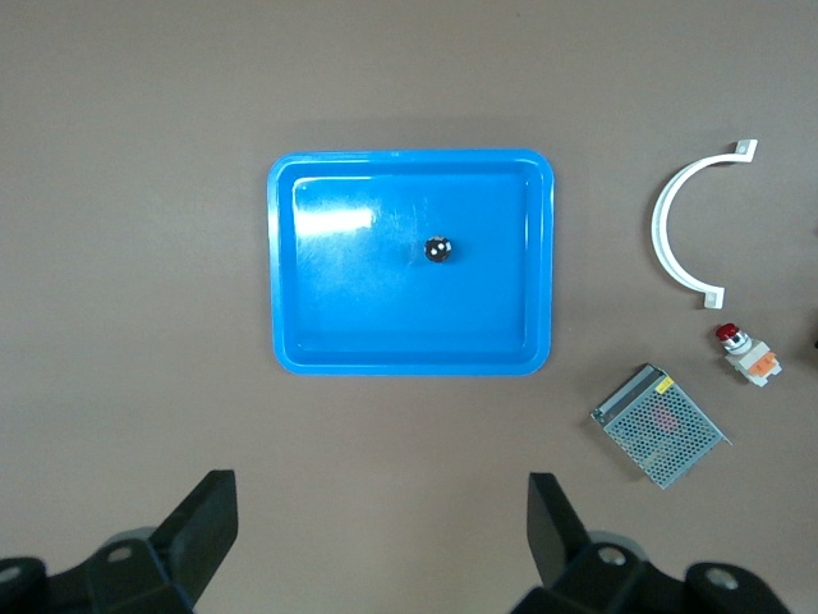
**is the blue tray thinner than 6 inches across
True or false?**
false

